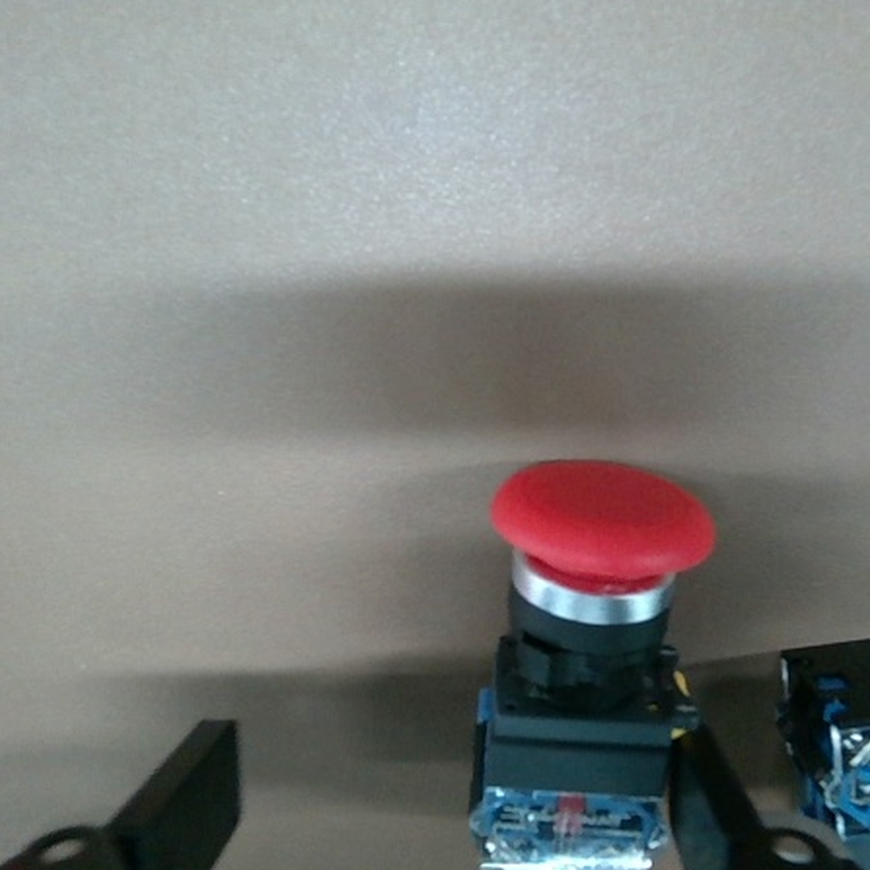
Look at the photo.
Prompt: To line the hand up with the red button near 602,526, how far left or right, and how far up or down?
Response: Adjust 2.7 cm right and 5.4 cm up.

